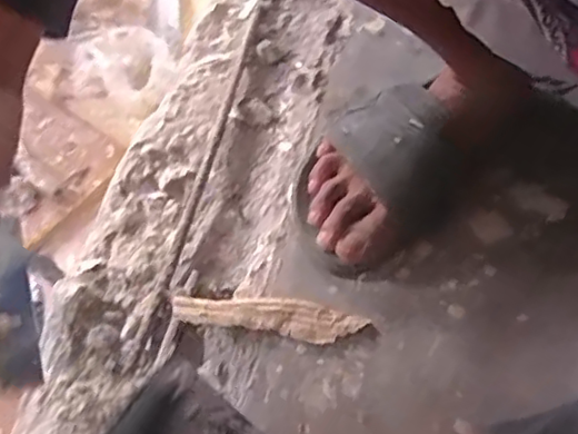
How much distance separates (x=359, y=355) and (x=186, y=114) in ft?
0.955

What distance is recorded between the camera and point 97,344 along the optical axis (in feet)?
1.667

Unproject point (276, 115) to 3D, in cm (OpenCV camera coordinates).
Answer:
(-1.2, -9.4, 62.8)

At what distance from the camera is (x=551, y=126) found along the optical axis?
1.920 ft

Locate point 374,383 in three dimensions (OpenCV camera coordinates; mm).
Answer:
(63, 123, 480)

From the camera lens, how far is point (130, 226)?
22.44 inches

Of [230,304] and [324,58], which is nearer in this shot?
[230,304]

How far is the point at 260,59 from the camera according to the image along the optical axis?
66.5 cm

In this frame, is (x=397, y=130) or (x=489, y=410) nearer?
(x=489, y=410)

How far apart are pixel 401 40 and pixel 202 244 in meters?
0.291

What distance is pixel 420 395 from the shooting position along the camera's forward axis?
0.476m

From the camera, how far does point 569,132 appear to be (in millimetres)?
585

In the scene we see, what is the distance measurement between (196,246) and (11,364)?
0.218 meters

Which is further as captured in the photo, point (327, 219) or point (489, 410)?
point (327, 219)

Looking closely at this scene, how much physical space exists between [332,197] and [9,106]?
244 mm

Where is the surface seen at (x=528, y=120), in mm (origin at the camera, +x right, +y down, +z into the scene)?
(207, -82, 586)

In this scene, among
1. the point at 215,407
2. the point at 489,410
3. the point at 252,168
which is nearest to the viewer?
the point at 215,407

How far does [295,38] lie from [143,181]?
0.704 ft

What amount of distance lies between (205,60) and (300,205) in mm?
224

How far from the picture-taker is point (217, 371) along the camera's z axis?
0.484 meters

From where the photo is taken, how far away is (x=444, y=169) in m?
0.566

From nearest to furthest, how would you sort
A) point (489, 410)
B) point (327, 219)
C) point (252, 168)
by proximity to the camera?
point (489, 410) → point (327, 219) → point (252, 168)

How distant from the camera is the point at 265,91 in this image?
650 millimetres
